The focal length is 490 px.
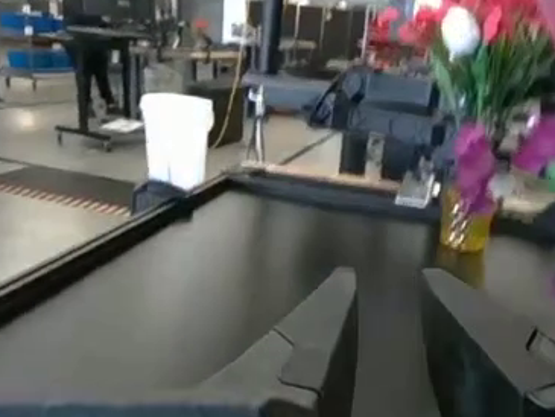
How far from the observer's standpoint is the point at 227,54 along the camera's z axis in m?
5.358

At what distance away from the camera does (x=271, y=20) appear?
1.163 meters

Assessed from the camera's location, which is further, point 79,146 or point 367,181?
point 79,146

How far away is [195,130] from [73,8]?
173.3 centimetres

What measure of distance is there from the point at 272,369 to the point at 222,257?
516mm

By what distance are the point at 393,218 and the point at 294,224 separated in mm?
157

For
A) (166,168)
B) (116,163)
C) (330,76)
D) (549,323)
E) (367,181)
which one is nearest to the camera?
(549,323)

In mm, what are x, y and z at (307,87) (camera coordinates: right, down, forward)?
(71, -273, 1113)

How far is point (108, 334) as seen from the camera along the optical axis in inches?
16.94

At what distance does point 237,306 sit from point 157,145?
10.066ft

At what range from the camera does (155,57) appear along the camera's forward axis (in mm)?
4848

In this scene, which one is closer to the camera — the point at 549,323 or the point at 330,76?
the point at 549,323

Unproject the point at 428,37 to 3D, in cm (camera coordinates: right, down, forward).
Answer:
(16.7, -19.0, 52.6)

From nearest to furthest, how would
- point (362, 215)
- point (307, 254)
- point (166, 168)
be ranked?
point (307, 254), point (362, 215), point (166, 168)

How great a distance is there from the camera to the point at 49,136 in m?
4.567

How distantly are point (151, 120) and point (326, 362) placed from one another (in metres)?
3.433

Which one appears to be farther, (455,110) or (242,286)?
(455,110)

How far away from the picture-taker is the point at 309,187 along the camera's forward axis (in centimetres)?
80.7

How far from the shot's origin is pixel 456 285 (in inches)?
3.60

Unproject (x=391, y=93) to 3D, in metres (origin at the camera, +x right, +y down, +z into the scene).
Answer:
(0.178, -0.179, 0.749)

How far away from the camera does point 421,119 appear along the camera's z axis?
0.735 metres

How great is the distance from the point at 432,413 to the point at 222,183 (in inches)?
21.42

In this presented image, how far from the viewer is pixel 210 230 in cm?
65.4
